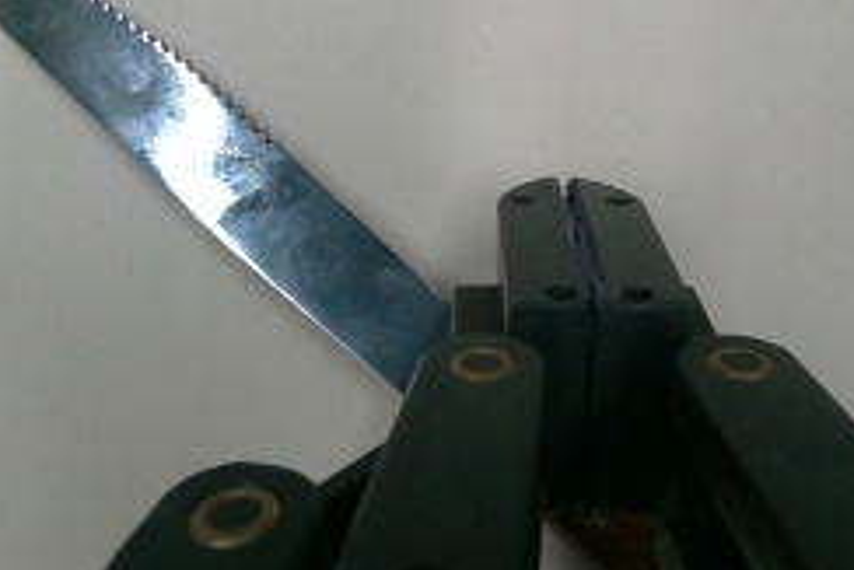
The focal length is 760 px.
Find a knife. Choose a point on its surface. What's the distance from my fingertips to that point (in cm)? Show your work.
Where the fingertips would meet: at (545, 243), depth ≈ 10.8 cm
Knife: at (197, 148), depth ≈ 10.9 cm
Ahead = object depth − fingertip depth = 10.9 − 10.8 = 0.1 cm
Right of the fingertips ≈ -5.0 cm
Down from the fingertips ≈ -1.4 cm
Straight-line distance = √(ahead² + right² + down²) = √(0.1² + (-5.0)² + (-1.4)²) = 5.2 cm
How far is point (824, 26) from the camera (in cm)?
11.7
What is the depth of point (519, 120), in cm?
11.2
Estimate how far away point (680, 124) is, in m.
0.11
